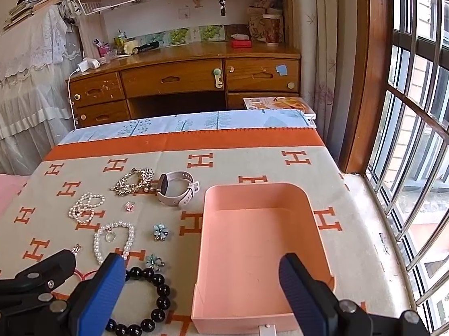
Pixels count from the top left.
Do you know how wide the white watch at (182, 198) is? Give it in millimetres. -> 64 mm
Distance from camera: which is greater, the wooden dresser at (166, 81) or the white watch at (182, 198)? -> the wooden dresser
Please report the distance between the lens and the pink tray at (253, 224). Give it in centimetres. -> 31.9 cm
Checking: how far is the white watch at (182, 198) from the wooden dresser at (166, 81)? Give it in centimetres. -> 88.1 cm
